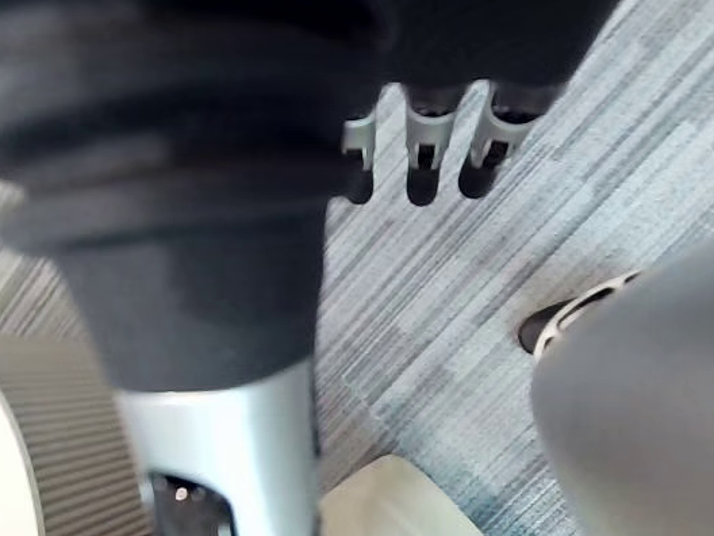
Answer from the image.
<question>At what distance from the camera does pixel (564, 222) appear (millimeters)?</question>
<answer>574</answer>
<question>Quick one: pixel (398, 410) nearer the lens than pixel (156, 429)? (yes/no)</question>
<answer>no</answer>
<question>I'd like to know the distance between pixel (156, 429) and pixel (649, 517). (Unit: millimeters)</question>
<answer>171</answer>
<question>Quick one: depth of pixel (241, 467) (millimeters)?</question>
<answer>92</answer>
